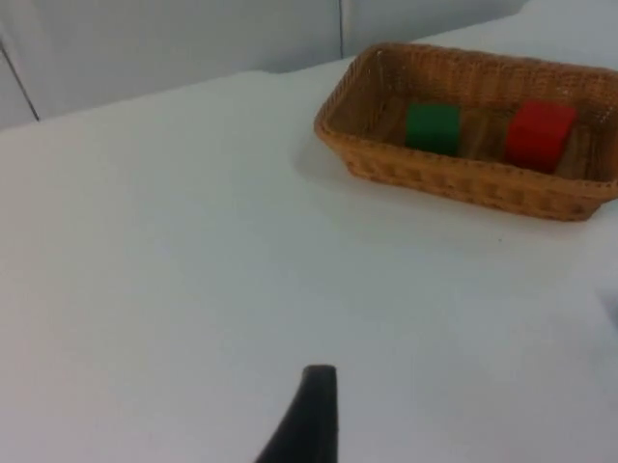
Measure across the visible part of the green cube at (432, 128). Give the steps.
Physical size ~ 5.0 cm
Edge pixels: (405, 126), (459, 131)
Size in the image = sqrt((459 - 405)**2 + (131 - 126)**2) = 54 px
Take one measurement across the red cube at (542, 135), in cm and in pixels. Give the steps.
Physical size ~ 5.2 cm
Edge pixels: (510, 124), (564, 144)
Size in the image = sqrt((564 - 510)**2 + (144 - 124)**2) = 58 px
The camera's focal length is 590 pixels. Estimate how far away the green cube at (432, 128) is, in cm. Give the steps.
Depth = focal length * physical size / size in the image = 590 * 5.0 / 54 = 54.6 cm
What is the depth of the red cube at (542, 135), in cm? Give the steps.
Depth = focal length * physical size / size in the image = 590 * 5.2 / 58 = 52.9 cm
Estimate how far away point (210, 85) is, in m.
0.751
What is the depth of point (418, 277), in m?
0.519
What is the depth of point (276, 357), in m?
0.472
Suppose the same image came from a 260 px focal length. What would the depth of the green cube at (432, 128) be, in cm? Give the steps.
Depth = focal length * physical size / size in the image = 260 * 5.0 / 54 = 24.1 cm
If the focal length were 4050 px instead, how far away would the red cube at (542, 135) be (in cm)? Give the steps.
Depth = focal length * physical size / size in the image = 4050 * 5.2 / 58 = 363.1 cm
